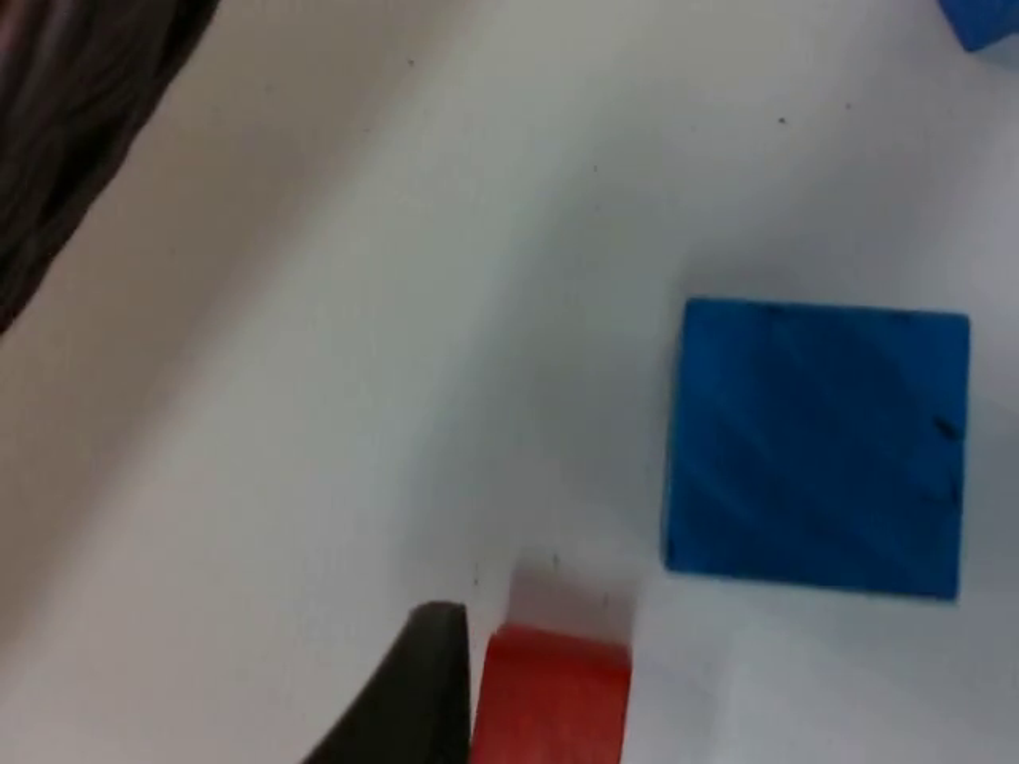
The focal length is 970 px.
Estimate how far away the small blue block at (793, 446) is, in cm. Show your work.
Real size ~ 4.9 cm
Endpoints: (668, 438), (962, 457)
Size in pixels = sqrt((962 - 668)**2 + (457 - 438)**2) = 295 px
Distance = focal length * real size / size in pixels = 970 * 4.9 / 295 = 16.1 cm
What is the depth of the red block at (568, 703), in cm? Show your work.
Real size ~ 2.8 cm
Endpoints: (482, 693), (624, 711)
Size in pixels = sqrt((624 - 482)**2 + (711 - 693)**2) = 143 px
Distance = focal length * real size / size in pixels = 970 * 2.8 / 143 = 19.0 cm
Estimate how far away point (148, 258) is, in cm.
24.0
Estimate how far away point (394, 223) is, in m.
0.235
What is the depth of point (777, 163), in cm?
22.7
